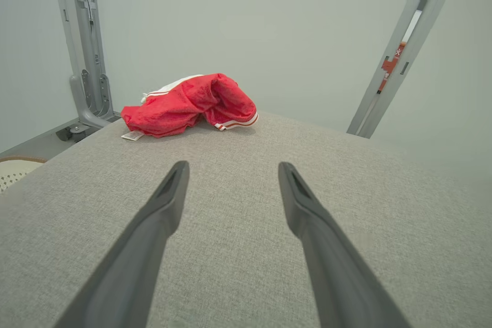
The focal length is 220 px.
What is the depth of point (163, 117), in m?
0.318
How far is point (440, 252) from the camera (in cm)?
22.5
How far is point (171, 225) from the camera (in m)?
0.082
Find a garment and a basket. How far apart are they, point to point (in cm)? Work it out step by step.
Garment: at (202, 96), depth ≈ 33.0 cm
Basket: at (4, 170), depth ≈ 56.6 cm
Difference in the image plane ≈ 56.3 cm
Depth difference = 56.6 - 33.0 = 23.6 cm
Straight-line distance = √(difference in the image plane² + depth difference²) = √(56.3² + 23.6²) = 61.0 cm
